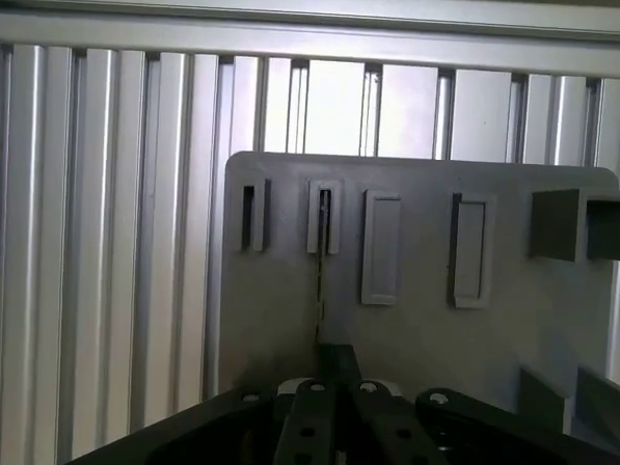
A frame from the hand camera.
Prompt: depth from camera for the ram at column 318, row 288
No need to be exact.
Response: 8 inches.

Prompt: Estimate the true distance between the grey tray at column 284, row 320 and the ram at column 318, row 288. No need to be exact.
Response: 1 inch.

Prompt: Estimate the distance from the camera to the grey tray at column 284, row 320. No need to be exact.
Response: 8 inches.

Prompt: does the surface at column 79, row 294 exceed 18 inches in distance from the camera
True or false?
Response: False.

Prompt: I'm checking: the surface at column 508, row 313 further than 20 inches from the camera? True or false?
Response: False.

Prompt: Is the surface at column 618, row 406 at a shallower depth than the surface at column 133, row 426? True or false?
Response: True.

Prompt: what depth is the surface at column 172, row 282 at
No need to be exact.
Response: 9 inches.

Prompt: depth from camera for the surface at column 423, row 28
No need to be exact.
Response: 9 inches.

